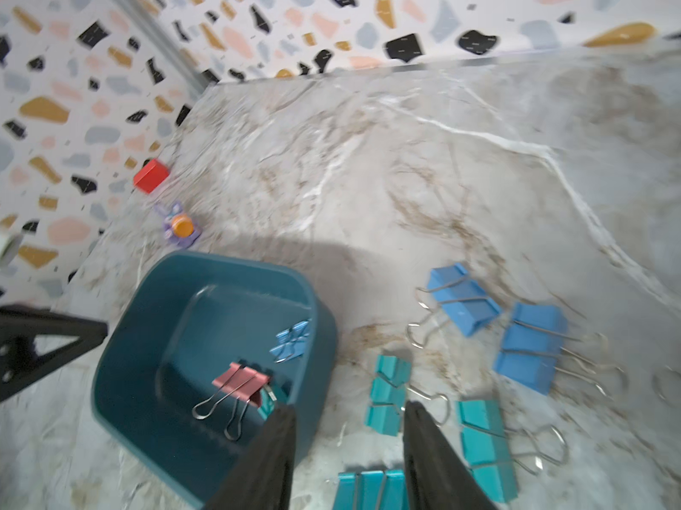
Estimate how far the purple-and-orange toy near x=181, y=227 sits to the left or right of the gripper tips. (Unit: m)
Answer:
left by 0.239 meters
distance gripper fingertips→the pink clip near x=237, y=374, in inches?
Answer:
8.8 inches
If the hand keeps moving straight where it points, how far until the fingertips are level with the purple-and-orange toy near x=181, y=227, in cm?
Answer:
30.9 centimeters
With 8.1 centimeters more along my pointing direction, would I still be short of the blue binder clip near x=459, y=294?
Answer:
yes
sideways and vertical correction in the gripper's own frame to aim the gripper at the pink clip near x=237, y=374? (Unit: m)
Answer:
left by 0.111 meters and down by 0.137 meters
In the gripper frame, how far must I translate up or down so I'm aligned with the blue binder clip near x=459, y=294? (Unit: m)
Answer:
down by 0.035 meters
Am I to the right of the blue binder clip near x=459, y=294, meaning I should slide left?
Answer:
no
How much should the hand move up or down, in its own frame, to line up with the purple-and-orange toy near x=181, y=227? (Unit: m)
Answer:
down by 0.061 meters
